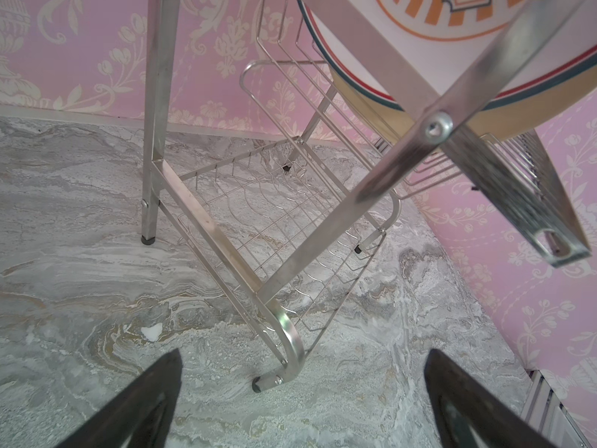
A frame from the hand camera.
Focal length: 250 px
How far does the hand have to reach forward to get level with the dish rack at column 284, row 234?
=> 13.4 inches in the pointing direction.
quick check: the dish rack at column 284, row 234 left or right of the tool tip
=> I'd say left.
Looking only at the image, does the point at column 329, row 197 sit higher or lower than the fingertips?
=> In the image, the point at column 329, row 197 appears higher than the fingertips.
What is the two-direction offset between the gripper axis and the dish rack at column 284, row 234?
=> It's 1.3 inches left and 5.6 inches down.
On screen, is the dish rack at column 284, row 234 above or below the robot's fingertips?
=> The dish rack at column 284, row 234 appears above the robot's fingertips in the picture.
